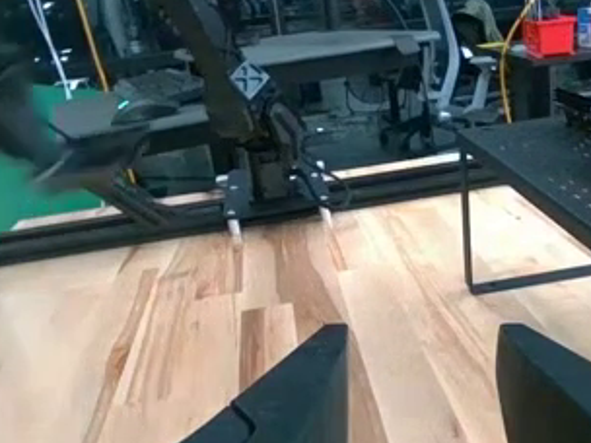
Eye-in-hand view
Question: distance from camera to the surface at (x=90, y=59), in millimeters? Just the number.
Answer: 3130

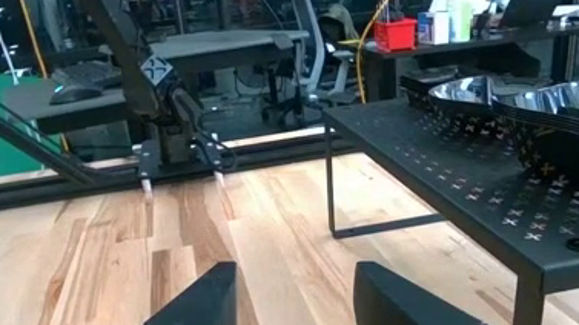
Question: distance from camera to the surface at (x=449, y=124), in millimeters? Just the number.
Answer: 391

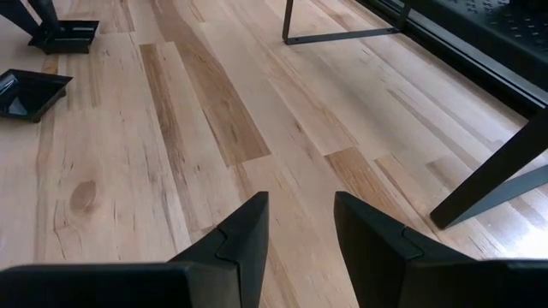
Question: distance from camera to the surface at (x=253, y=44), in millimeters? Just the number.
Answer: 389

